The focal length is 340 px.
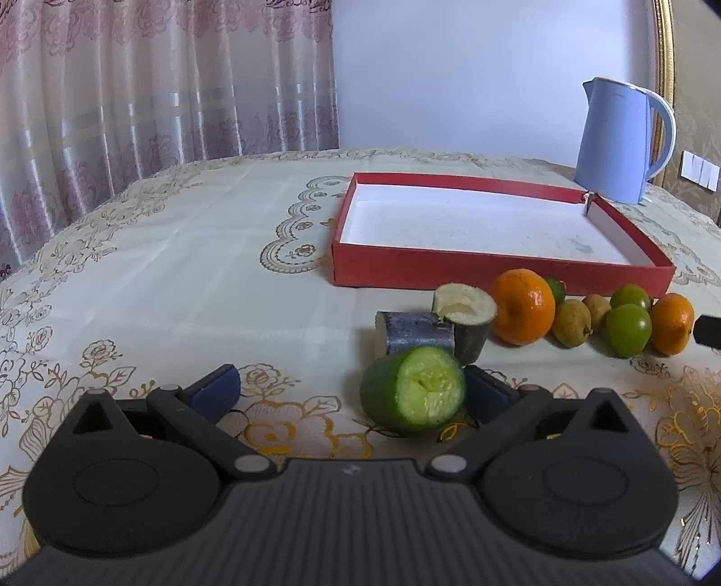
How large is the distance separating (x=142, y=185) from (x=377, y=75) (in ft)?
3.211

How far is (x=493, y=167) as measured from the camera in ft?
1.856

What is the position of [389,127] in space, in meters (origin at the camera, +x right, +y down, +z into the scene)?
(0.148, -0.618, 1.210)

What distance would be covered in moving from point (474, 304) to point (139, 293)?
0.820 ft

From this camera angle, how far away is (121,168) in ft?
2.153

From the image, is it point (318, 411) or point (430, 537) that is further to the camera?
point (318, 411)

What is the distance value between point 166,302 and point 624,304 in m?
0.324

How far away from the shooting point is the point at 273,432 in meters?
0.137

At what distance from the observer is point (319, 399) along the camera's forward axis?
0.508 ft

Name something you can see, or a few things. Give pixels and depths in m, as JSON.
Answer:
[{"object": "table", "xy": [180, 271], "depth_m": 0.267}, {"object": "curtain", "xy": [157, 90], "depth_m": 0.664}]

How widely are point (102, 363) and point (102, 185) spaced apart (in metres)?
0.674

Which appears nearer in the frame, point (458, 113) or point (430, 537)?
point (430, 537)

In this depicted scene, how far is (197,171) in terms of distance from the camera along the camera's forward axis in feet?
1.893

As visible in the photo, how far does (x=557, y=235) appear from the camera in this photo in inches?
12.40

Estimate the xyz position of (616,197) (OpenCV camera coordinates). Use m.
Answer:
(0.484, -0.162, 0.457)

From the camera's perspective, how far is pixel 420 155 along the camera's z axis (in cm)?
61.5

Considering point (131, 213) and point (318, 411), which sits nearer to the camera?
point (318, 411)

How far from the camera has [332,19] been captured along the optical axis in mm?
1043
